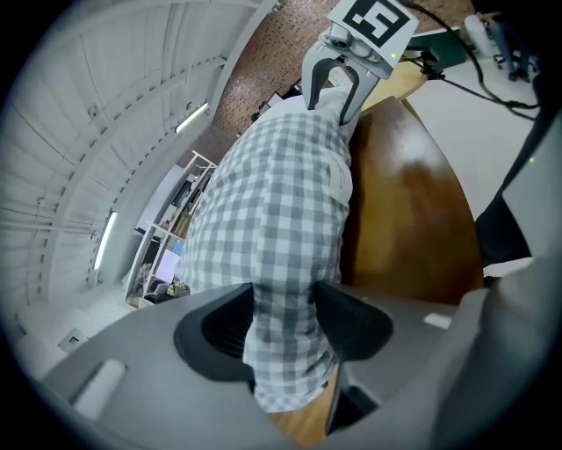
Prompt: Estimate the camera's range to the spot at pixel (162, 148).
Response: 2.24 m

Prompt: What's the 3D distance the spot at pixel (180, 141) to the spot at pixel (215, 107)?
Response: 1.30 m

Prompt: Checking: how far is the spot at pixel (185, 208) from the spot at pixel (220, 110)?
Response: 2.80 m

